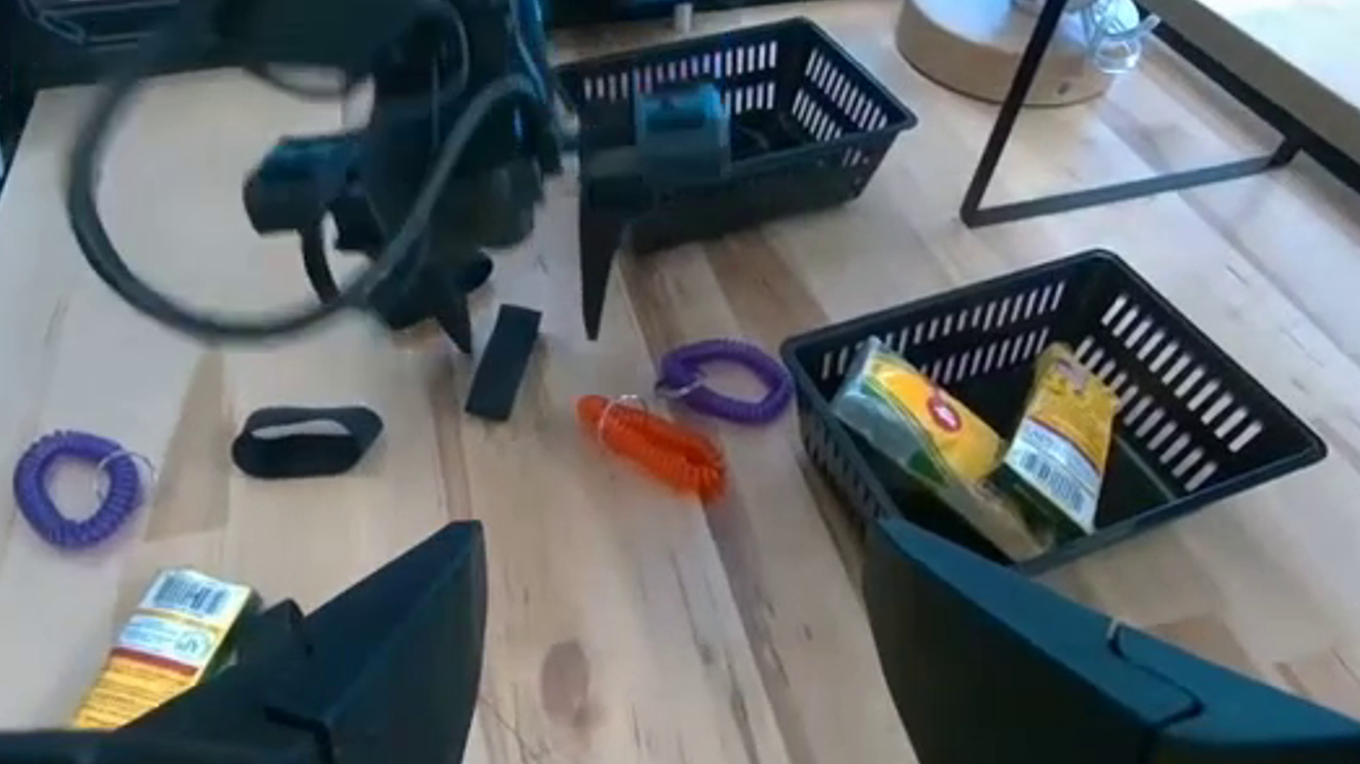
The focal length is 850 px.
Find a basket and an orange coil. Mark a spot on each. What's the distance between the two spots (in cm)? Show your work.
Basket: pixel (817, 172), depth ≈ 41.3 cm
Orange coil: pixel (674, 453), depth ≈ 34.1 cm
Offset across the image ≈ 15.3 cm
Depth offset = 41.3 - 34.1 = 7.2 cm
Straight-line distance = sqrt(offset across the image^2 + depth offset^2) = sqrt(15.3^2 + 7.2^2) = 16.9 cm
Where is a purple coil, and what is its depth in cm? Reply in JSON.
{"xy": [66, 445], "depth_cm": 34.1}
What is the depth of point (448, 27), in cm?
26.5
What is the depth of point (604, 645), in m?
0.297
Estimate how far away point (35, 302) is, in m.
0.403
